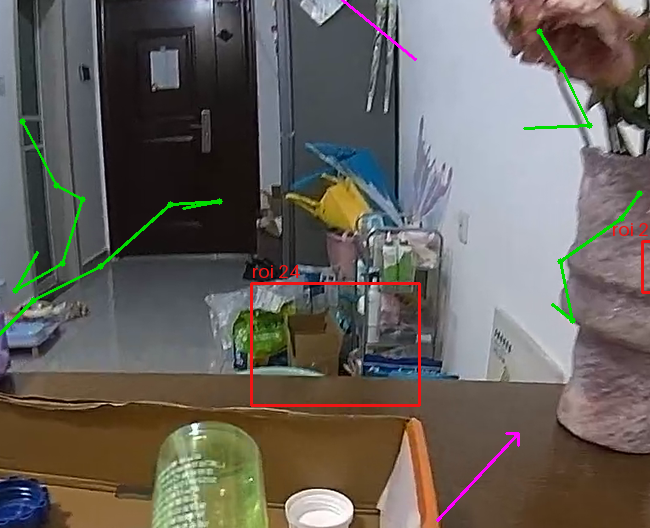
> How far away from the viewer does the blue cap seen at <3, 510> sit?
The depth is 33cm.
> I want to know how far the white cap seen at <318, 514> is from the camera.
Roughly 36cm from the viewpoint.
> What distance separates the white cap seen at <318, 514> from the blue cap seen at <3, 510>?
Around 20cm, point to point.
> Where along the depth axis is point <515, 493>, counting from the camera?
Close to 42cm.
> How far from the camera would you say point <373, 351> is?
Approximately 209cm.
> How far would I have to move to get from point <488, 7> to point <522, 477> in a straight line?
The distance is about 142cm.
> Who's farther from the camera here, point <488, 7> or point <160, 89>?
Probably point <160, 89>.
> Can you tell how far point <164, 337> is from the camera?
Estimated at 305cm.
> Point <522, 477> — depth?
The camera is 44cm from point <522, 477>.
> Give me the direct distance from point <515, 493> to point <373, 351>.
About 167cm.
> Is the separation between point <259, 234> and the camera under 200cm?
no
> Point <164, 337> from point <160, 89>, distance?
Around 232cm.
